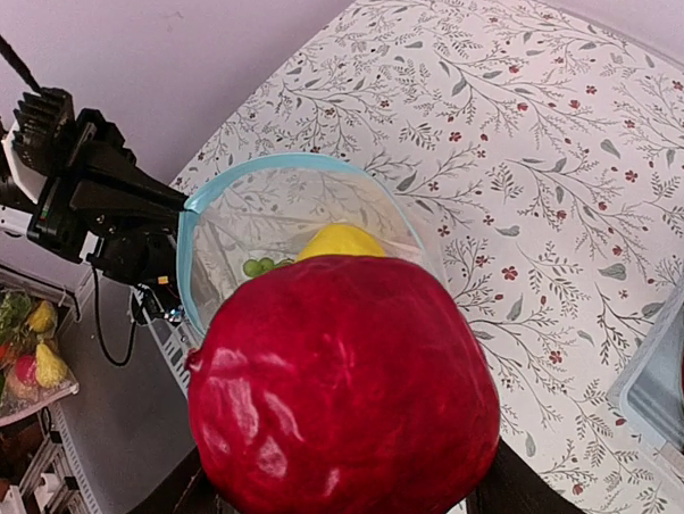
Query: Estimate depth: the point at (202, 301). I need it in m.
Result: I'd estimate 0.224 meters.
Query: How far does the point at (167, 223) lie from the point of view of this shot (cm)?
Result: The camera is 23.8 centimeters from the point at (167, 223).
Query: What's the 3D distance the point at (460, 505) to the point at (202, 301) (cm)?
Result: That's roughly 33.0 centimeters.
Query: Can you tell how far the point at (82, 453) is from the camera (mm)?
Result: Its depth is about 565 millimeters.
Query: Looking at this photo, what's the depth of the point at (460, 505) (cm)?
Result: The point at (460, 505) sits about 33.4 centimeters away.
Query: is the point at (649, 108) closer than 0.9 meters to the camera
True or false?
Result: True.
